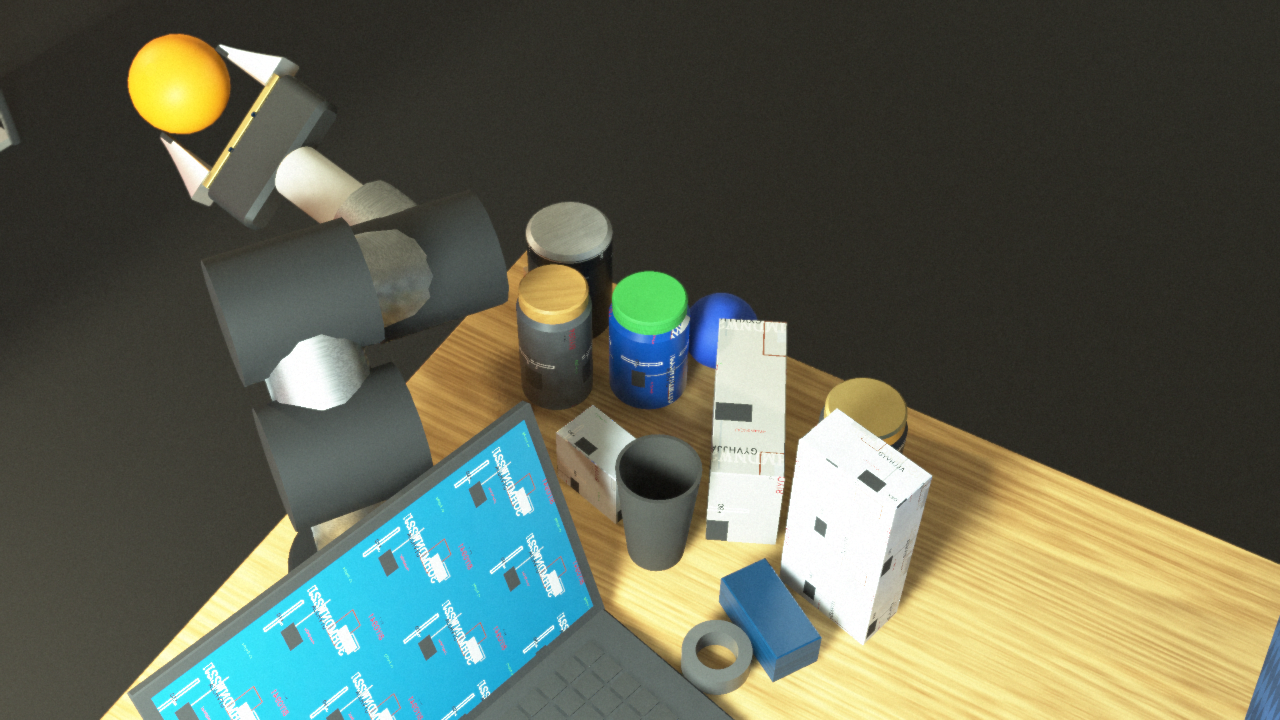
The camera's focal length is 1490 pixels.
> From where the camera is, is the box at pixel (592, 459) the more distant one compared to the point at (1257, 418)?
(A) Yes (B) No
(B) No
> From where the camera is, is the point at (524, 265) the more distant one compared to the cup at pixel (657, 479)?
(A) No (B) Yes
(B) Yes
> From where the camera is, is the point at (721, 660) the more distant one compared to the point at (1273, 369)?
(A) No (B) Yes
(A) No
